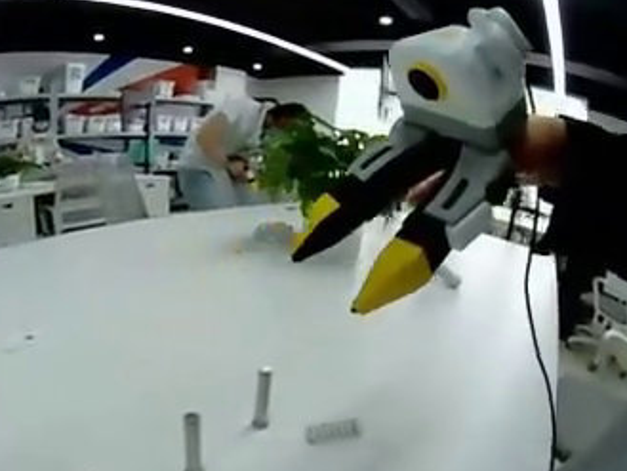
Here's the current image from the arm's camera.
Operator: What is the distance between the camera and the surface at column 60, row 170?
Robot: 2.5 meters
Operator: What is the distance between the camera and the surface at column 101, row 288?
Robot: 0.6 meters
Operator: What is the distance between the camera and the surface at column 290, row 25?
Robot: 4.9 meters
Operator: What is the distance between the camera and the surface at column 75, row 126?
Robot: 4.7 meters
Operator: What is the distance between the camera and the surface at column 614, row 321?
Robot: 2.2 meters
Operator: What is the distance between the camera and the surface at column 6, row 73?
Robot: 3.8 meters
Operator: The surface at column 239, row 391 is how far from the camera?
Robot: 0.4 meters
